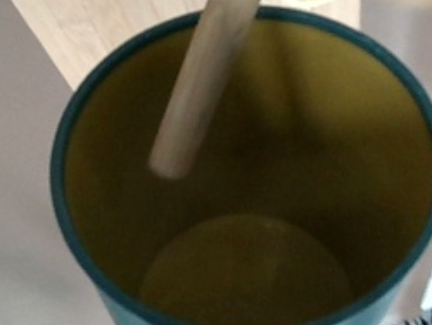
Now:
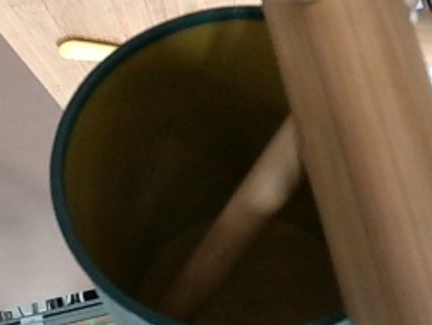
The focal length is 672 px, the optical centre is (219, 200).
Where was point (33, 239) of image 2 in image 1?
[91, 315]
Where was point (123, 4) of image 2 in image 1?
hidden
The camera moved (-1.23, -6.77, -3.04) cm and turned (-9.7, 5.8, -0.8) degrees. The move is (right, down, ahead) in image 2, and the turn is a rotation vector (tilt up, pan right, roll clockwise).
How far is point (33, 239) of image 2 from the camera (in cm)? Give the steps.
In image 1: (91, 315)
Lens distortion: small
Without the rotation = (91, 315) rotated by (9.7, -5.8, 0.8) degrees = (20, 199)
Parallax in y = 199 - 239 = -40 px
Pixels from centre = 199 - 200 = -1 px
Depth = (focal length × move down - pixels from centre × move ahead) / parallax = (672 × (-6.77) - (-1) × (-3.04)) / (-40) = (-4549.44 - 3.04) / (-40) = -4552.48 / (-40) = 113.8 cm
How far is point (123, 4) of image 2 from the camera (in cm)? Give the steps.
In image 1: hidden, so can't triangulate
Estimated depth ≈ 49.3 cm
